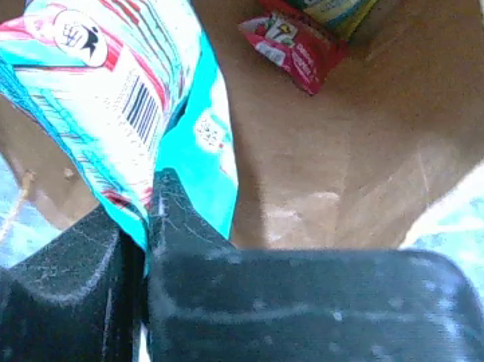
- What is the real-world size of the small red packet @ (298, 47) at its longest? A rough figure will do. Spell it out.
- eight centimetres
- What's the distance from my viewpoint to the teal chip packet @ (103, 62)? A rough figure will do. Spell it out.
- twelve centimetres
- Would you mind estimating how wide the small red packet @ (298, 47) is? A rough figure will do. Spell it out.
- five centimetres
